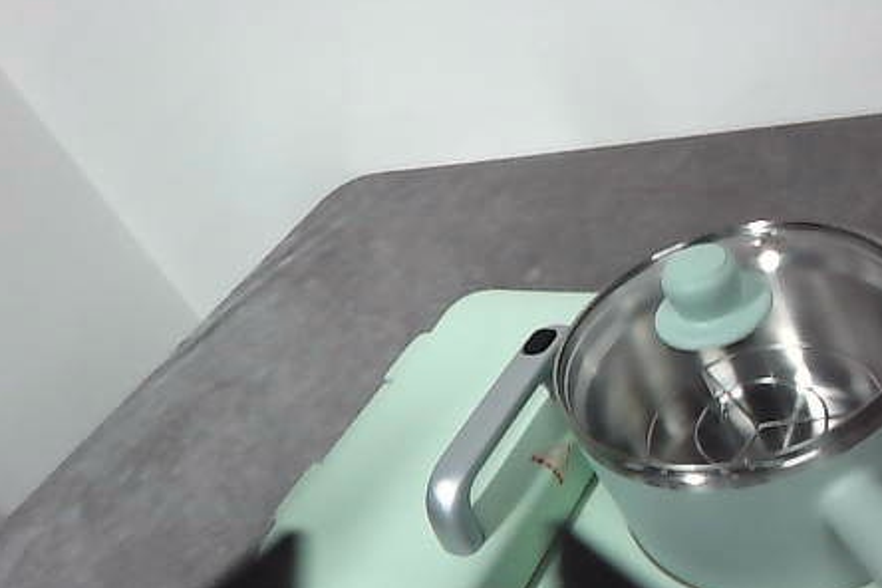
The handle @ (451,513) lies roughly 31.6 centimeters from the fingertips.
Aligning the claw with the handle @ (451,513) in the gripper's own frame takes 1.5 centimeters right and 16.3 centimeters down.
